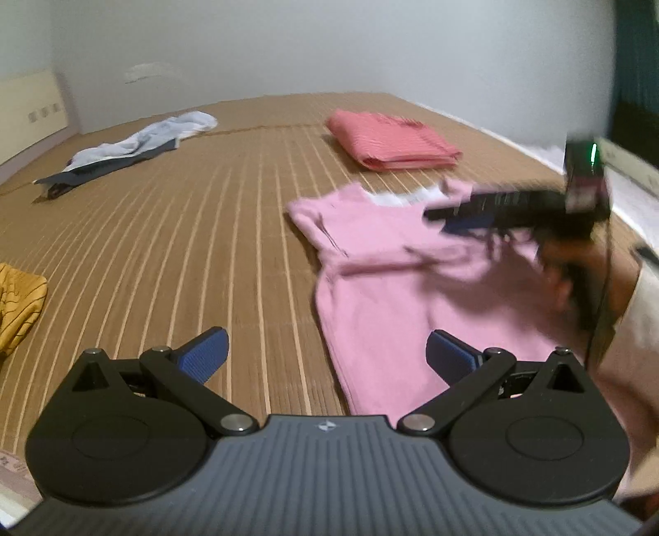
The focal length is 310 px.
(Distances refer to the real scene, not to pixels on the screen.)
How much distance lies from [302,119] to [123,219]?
670 millimetres

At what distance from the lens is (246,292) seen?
29.7cm

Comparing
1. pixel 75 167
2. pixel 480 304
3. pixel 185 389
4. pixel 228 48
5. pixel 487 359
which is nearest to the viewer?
pixel 185 389

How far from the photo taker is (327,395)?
216 mm

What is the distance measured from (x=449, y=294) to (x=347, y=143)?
15.92 inches

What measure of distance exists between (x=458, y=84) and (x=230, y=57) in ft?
4.724

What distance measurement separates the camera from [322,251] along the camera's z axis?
0.317m

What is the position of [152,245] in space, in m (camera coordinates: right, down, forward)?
(-0.234, -0.020, 0.364)

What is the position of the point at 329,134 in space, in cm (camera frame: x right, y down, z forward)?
(0.2, -32.5, 75.6)

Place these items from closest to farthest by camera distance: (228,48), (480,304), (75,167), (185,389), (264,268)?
(185,389), (480,304), (264,268), (75,167), (228,48)

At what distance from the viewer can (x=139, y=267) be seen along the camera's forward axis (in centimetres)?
32.8

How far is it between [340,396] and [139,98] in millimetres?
1965

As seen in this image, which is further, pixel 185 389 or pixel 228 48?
pixel 228 48

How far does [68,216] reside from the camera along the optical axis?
0.451 metres

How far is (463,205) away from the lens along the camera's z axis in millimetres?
246

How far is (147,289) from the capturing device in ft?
0.983

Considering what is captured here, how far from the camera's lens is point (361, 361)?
0.757 ft

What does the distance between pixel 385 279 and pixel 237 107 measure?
126.6cm

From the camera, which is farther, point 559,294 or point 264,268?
point 264,268

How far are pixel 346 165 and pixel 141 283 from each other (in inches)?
16.13

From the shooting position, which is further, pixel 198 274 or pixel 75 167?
pixel 75 167

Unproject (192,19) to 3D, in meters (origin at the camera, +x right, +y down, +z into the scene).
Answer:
(-0.761, -1.345, 1.205)

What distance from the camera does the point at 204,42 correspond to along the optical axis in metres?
1.311
